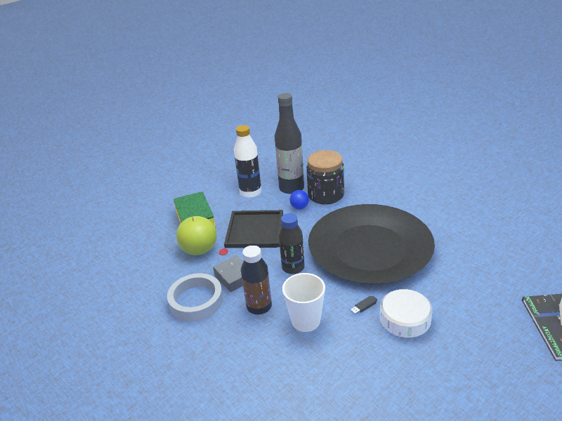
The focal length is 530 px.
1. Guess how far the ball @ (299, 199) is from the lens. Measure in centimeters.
116.4
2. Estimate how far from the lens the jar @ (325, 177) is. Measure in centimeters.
115.1
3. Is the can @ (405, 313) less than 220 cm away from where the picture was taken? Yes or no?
yes
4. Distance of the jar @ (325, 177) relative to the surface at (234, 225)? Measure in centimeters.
22.2
